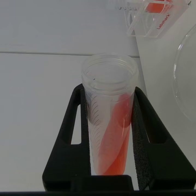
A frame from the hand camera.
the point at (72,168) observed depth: 6.8 cm.
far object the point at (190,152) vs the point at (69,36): The point at (69,36).
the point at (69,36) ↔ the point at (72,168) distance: 40.7 cm.
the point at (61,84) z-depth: 38.9 cm.
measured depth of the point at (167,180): 6.3 cm.
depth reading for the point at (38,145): 34.3 cm.
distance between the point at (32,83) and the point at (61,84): 6.4 cm.
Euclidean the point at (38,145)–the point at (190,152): 27.8 cm.
